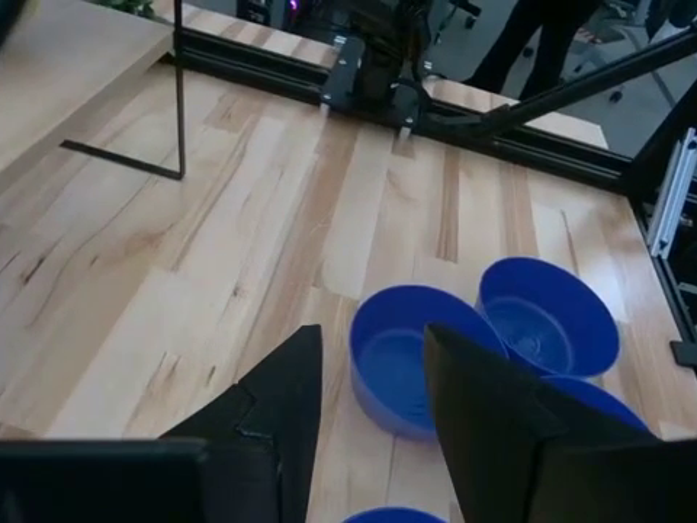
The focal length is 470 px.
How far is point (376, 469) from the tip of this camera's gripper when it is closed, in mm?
251

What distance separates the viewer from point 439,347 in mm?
93

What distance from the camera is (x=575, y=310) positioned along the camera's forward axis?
43.9 centimetres

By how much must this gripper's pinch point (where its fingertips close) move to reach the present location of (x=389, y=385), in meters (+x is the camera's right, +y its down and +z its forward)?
(0.026, 0.078, 0.264)

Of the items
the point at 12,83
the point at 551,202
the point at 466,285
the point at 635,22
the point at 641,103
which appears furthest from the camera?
the point at 635,22

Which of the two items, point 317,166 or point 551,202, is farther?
point 551,202

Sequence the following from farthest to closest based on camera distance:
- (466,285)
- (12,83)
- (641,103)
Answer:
(641,103), (466,285), (12,83)

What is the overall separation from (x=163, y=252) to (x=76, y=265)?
0.230 ft

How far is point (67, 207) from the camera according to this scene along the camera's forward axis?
424mm

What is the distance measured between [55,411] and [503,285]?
38.1 cm

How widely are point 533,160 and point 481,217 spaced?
156mm

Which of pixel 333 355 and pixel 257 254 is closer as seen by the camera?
pixel 333 355

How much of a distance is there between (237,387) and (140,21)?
0.391 meters

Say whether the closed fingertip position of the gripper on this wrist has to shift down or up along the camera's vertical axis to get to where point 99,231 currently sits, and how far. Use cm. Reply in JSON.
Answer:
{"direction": "up", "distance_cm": 4.7}

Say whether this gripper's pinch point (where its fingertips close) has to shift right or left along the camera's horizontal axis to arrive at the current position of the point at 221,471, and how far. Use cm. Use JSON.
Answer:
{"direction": "left", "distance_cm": 1.7}

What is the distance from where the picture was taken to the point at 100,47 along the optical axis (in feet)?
1.075

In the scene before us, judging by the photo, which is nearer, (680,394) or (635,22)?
(680,394)

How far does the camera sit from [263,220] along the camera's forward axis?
0.469 meters

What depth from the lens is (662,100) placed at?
3.120 m

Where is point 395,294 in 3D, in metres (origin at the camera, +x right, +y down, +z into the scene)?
(0.038, 0.027, 0.388)

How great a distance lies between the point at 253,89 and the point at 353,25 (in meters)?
0.168

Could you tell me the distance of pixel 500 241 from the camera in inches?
20.73

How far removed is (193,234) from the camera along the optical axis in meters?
0.436

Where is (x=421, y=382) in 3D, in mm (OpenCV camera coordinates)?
(59, 98, 382)

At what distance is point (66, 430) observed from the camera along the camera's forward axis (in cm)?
29.7

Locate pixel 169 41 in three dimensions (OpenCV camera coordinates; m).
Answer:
(-0.144, -0.176, 0.371)

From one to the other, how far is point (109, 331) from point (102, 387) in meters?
0.046
